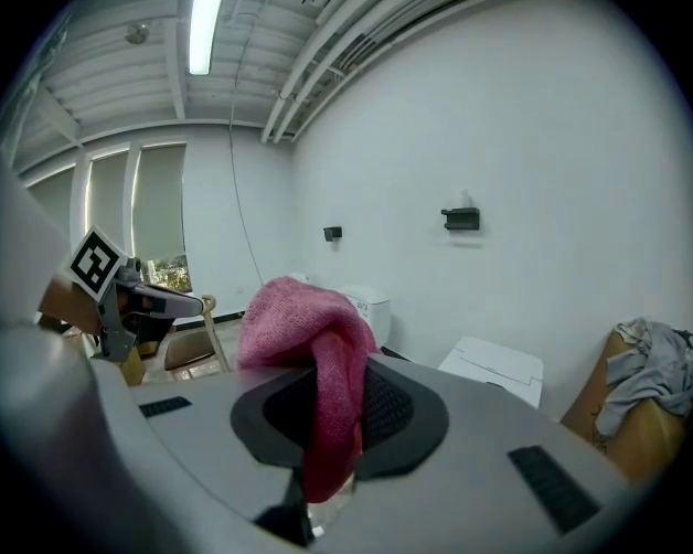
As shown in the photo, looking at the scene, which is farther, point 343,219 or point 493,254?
point 343,219

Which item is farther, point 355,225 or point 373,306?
point 355,225

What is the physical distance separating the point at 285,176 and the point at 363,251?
1784 mm

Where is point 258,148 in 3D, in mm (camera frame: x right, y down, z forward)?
(-1231, -1796, 1820)

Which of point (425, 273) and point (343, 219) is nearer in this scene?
point (425, 273)

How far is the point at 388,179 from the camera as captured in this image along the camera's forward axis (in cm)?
99.5

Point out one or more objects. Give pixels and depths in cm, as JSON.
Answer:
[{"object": "pink cloth", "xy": [301, 320], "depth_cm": 7.9}]

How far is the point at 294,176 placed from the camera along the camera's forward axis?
214.3 centimetres

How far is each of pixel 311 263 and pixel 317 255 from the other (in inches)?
7.82

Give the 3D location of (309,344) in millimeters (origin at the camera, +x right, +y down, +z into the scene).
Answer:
(-20, 38, 88)

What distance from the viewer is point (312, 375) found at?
0.281 feet

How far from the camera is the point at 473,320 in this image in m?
0.74

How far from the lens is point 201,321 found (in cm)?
176.2

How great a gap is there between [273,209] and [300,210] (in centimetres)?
39.9

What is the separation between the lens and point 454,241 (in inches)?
30.11

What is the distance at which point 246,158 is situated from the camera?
176.6 centimetres

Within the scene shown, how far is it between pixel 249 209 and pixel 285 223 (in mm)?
518

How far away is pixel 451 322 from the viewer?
0.84 metres
